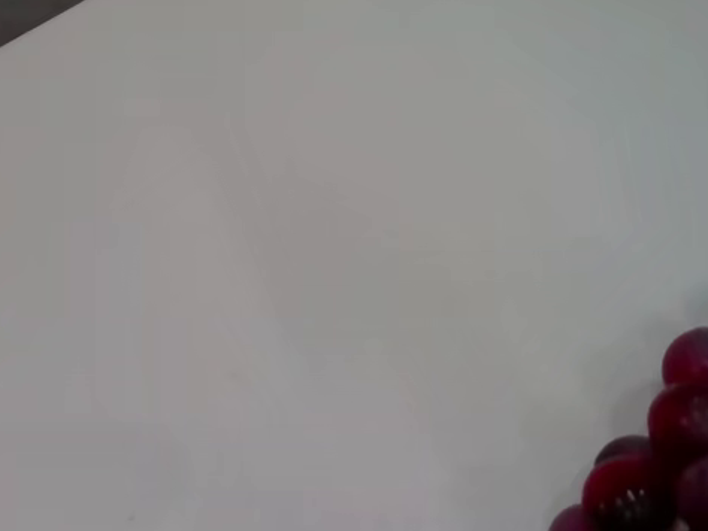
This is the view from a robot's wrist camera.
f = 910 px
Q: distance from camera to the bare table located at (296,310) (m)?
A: 0.247 m
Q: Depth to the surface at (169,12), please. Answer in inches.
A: 12.3 in
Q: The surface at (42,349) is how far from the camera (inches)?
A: 10.0 in
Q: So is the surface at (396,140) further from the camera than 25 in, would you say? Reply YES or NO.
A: NO
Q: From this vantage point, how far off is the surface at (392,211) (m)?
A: 0.259 m
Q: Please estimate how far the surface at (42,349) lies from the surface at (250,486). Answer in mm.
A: 74 mm
